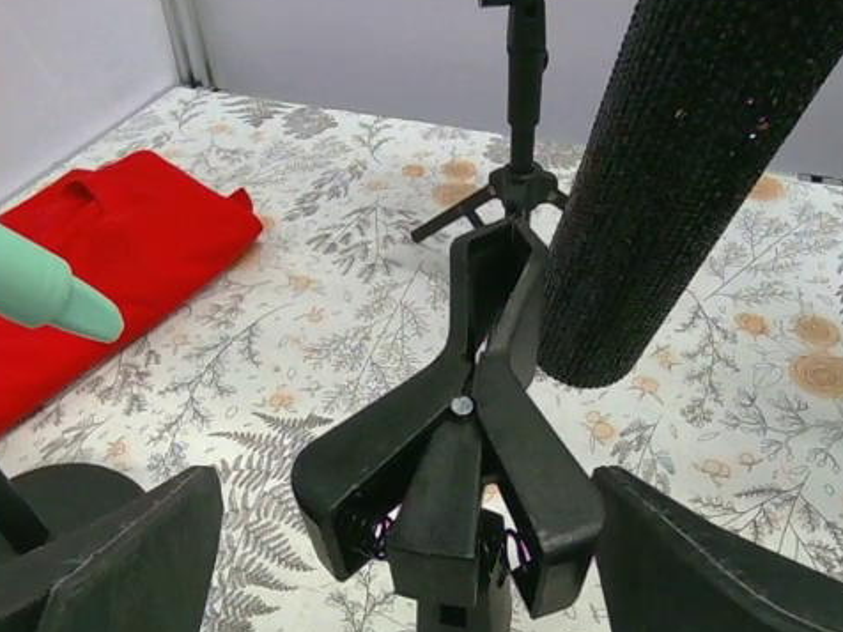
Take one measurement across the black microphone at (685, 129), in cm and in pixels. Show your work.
Real size: about 3.6 cm
Edge pixels: (610, 79), (756, 177)
Size in the image = sqrt((756 - 610)^2 + (177 - 79)^2) = 176 px
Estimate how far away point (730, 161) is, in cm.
15.2
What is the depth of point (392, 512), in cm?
13.4
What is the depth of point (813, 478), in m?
0.393
